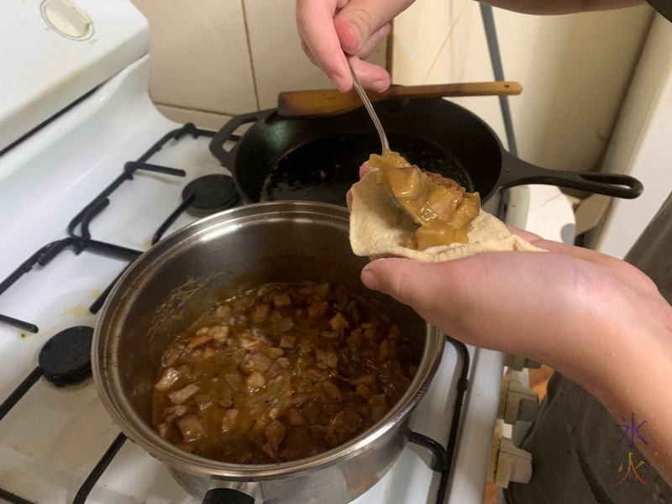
If I'm looking through this camera, how far away is the surface at (x=397, y=370)? Answer in m. Answer in JSON.
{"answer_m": 0.522}

Please estimate how far the wooden spatula @ (x=394, y=93) lies from the pale dough wrapper @ (x=399, y=227). Answer in m. Answer in JSON.
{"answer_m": 0.204}

Check whether the burner cap @ (x=67, y=356) lies at a greater depth than the cast iron skillet @ (x=354, y=139). Answer in JSON.
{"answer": false}

Estimate the true distance between the metal spoon @ (x=370, y=109) and the cast iron skillet @ (x=354, y=139). Answer in m. Answer in JSON.
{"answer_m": 0.194}

What's the camera's distance to the metal spoon @ (x=370, y=109)? Answer in m. Answer in JSON.
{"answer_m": 0.517}

